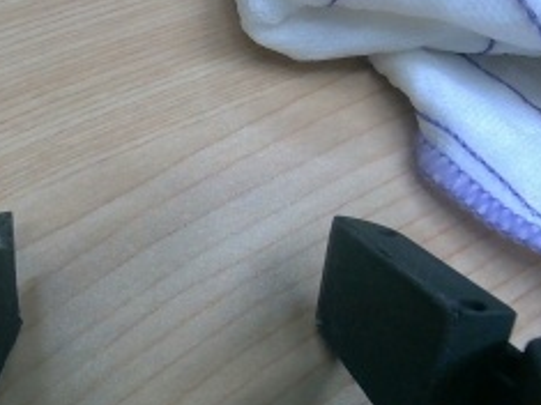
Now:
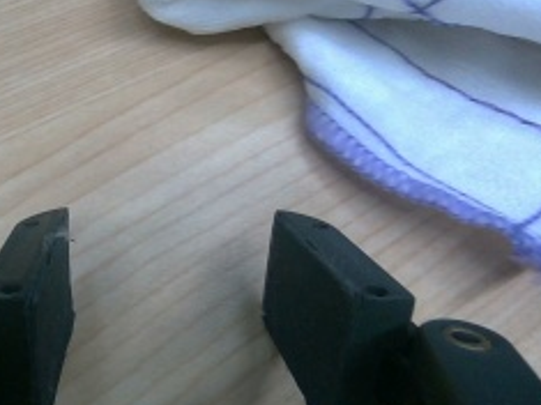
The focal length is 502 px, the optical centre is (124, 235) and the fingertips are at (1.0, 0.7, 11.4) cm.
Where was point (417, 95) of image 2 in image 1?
out of view
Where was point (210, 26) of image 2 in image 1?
[316, 53]
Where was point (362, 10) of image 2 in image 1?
[483, 45]
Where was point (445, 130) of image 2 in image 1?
out of view
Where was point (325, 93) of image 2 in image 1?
[444, 132]
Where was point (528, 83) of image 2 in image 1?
out of view
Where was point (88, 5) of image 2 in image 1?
[179, 22]
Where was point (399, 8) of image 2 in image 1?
[535, 45]
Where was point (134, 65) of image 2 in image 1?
[230, 89]
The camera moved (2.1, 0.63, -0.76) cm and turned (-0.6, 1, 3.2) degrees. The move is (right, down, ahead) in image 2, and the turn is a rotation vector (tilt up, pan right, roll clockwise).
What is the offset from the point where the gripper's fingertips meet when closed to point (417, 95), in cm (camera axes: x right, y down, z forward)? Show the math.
Same point in image 1: out of view, so can't triangulate
Depth by eye ≈ 12.6 cm
Right of the camera = (x - centre x) * depth / focal length = (417 - 124) * 12.6 / 502 = 7.4 cm
Down from the camera = (y - centre y) * depth / focal length = (95 - 235) * 12.6 / 502 = -3.5 cm
Offset = (right, down, depth) - fingertips = (7.4, -3.5, 12.6) - (1.0, 0.7, 11.4) = (6.4, -4.2, 1.2) cm
Would closing now pinch that exact spot? no
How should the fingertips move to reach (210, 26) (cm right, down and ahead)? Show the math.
Same point in image 1: (316, 53)
Lens distortion: small
Corrected for the turn = (316, 53) rotated by (0.6, -1, -3.2) degrees = (296, 38)
Disparity in x = 296 - 210 = 86 px
Pixels from centre = 296 - 124 = 172 px
Depth = (focal length * move right - pixels from centre * move ahead) / disparity = (502 * 2.1 - 172 * (-0.76)) / 86 = (1054.2 - (-130.72)) / 86 = 1184.92 / 86 = 13.8 cm
Right of the camera = (x - centre x) * depth / focal length = (210 - 124) * 13.8 / 502 = 2.4 cm
Down from the camera = (y - centre y) * depth / focal length = (26 - 235) * 13.8 / 502 = -5.7 cm
Offset = (right, down, depth) - fingertips = (2.4, -5.7, 13.8) - (1.0, 0.7, 11.4) = (1.4, -6.4, 2.4) cm
Would closing now pinch that exact spot? no
